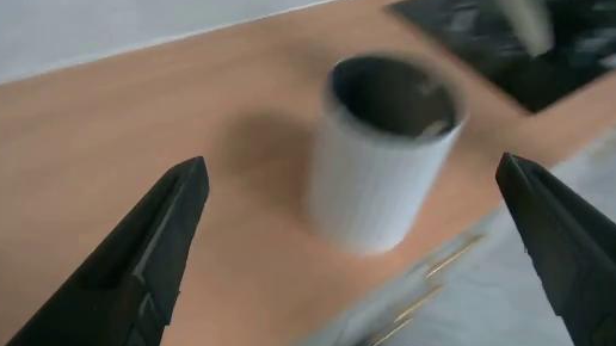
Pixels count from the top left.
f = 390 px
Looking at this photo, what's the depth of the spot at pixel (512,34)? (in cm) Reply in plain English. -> The depth of the spot at pixel (512,34) is 92.4 cm.
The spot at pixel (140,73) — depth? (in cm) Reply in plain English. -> The depth of the spot at pixel (140,73) is 69.3 cm.
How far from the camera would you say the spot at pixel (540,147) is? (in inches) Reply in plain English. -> Measured from the camera, the spot at pixel (540,147) is 26.6 in away.
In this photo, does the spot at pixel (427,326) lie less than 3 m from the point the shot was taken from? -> yes
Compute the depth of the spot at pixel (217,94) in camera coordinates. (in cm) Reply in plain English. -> From where the picture was taken, the spot at pixel (217,94) is about 67.4 cm away.
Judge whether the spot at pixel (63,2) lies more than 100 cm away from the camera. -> no
